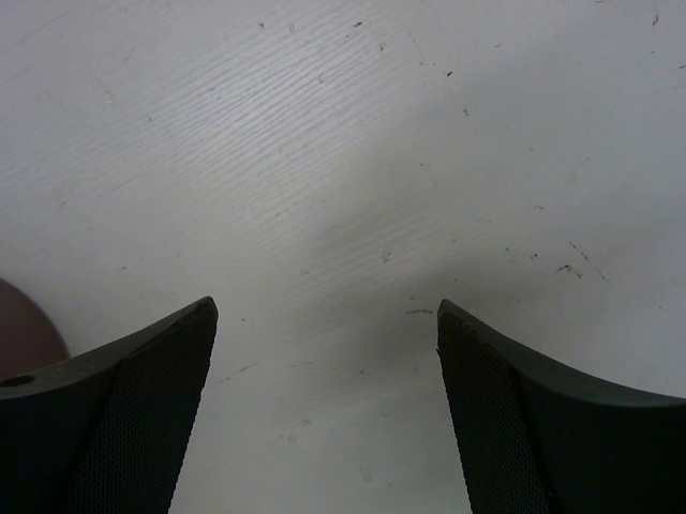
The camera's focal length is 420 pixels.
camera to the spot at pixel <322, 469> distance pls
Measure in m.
It's about 0.273 m away.
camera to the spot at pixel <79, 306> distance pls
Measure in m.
It's about 0.263 m away.
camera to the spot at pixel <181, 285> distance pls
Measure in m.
It's about 0.255 m away.
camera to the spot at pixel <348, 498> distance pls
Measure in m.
It's about 0.276 m away.
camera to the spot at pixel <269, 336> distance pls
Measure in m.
It's about 0.257 m away.
